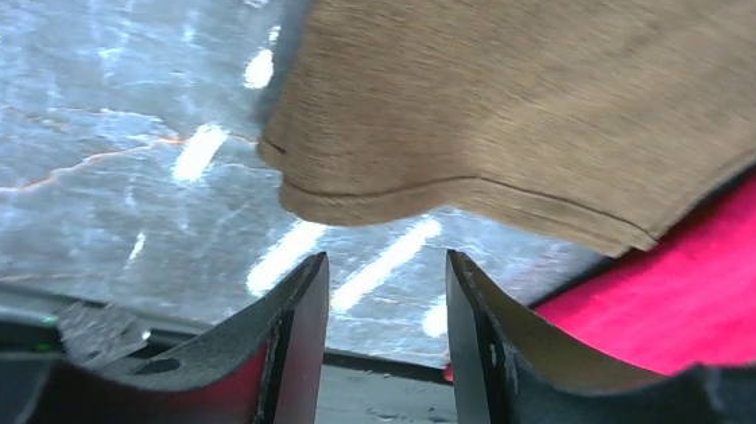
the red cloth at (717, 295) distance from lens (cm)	32.5
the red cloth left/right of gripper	right
